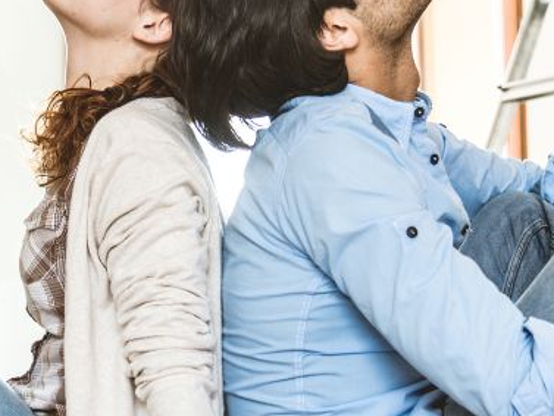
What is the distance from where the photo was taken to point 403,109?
5.31 ft

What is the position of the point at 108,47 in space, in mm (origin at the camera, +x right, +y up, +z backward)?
(-226, 214, -1851)

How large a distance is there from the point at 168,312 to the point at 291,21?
0.37m

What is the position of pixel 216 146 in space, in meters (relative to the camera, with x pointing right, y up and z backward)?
(-0.07, 0.07, -1.62)

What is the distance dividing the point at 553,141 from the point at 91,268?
3.62 m

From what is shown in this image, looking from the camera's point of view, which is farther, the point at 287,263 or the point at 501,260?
the point at 501,260

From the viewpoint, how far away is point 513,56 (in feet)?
10.5

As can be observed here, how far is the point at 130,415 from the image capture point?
1.50 meters

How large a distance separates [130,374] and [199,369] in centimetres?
10

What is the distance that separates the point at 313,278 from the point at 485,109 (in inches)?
147

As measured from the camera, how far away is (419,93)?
68.3 inches

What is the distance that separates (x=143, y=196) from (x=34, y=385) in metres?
0.30

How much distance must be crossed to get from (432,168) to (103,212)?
435 millimetres

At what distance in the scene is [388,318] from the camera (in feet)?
4.44

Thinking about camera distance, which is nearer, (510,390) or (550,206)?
(510,390)

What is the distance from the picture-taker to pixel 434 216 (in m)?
1.55

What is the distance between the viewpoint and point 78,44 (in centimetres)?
188

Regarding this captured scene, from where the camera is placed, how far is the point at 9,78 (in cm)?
494

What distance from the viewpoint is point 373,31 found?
1.62 m

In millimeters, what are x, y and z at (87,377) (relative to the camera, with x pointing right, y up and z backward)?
(-205, -183, -1501)

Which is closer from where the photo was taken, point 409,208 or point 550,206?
point 409,208
